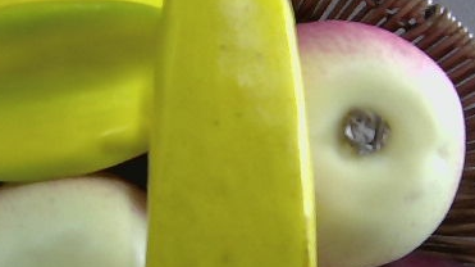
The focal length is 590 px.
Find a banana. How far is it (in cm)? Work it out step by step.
Position in the image: (231, 250)
Edges: (149, 179), (311, 179)
Apparent span = 311 − 149 = 162 px
True span ≈ 3.2 cm
Distance from the camera = focal length × true span / apparent span = 590 × 3.2 / 162 = 11.7 cm
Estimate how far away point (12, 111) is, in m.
0.166
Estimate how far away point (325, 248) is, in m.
0.169
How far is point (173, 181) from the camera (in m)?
0.114
